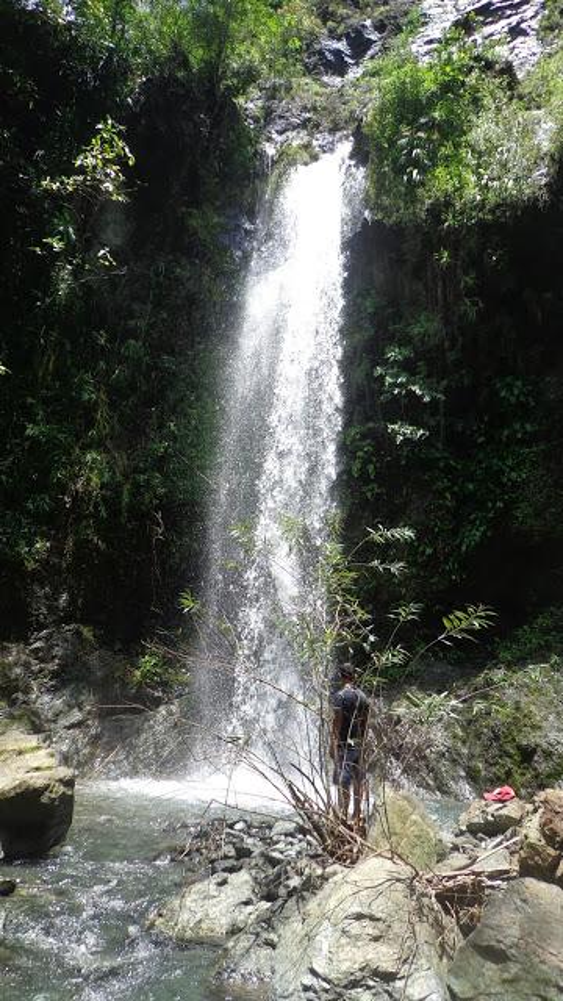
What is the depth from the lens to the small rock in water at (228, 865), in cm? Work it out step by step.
Edge pixels: (211, 867), (241, 864)
Physical span across the line of sight ≈ 21.9 cm
Apparent span = √((241 - 211)² + (867 - 864)²) = 30 px
Focal length ≈ 680 px
Distance from the camera = focal length · physical span / apparent span = 680 · 21.9 / 30 = 496.4 cm
